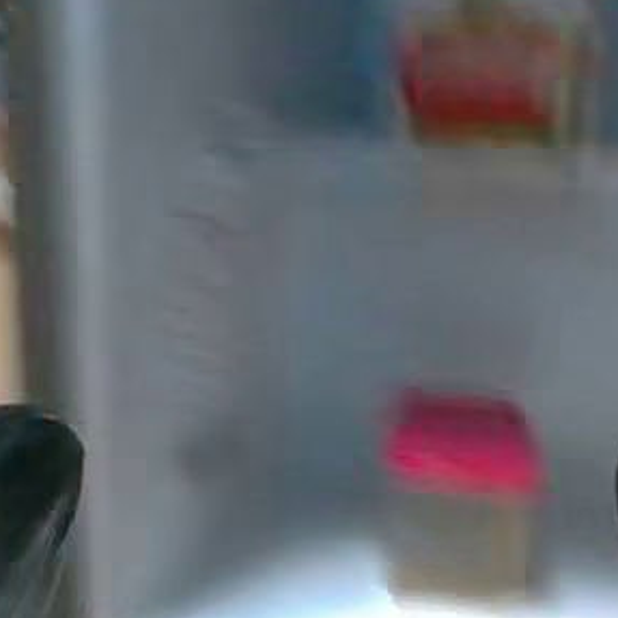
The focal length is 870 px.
> Teleop here, how wide is the container at column 464, row 459 so I can set the jaws?
A) 0.067 m
B) 0.136 m
A)
> The container at column 464, row 459, length end to end?
A) 0.098 m
B) 0.055 m
A)
> Depth of the container at column 464, row 459 from the viewer?
A) 1.376 m
B) 0.386 m
C) 0.204 m
D) 0.728 m
B)
